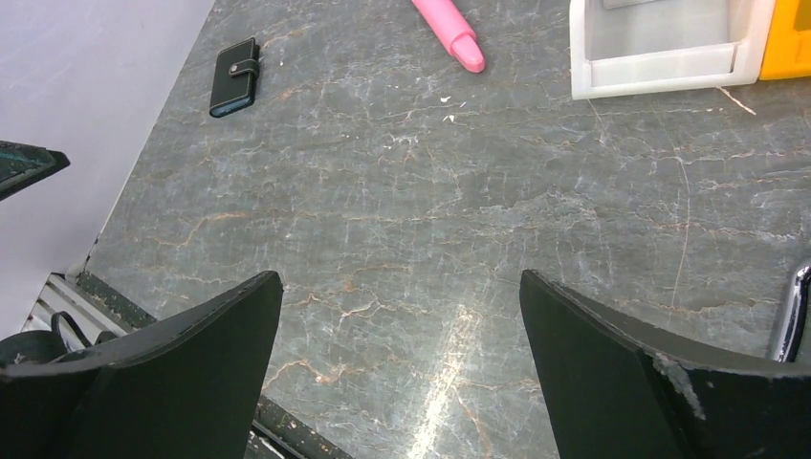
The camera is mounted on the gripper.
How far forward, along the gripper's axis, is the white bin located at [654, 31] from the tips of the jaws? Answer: 27.0 centimetres
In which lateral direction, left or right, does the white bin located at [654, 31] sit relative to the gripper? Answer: right
